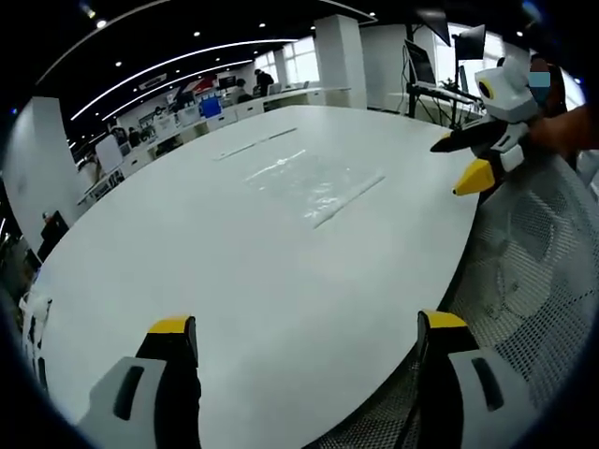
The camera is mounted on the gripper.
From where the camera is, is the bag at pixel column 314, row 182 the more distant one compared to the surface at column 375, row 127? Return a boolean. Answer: False
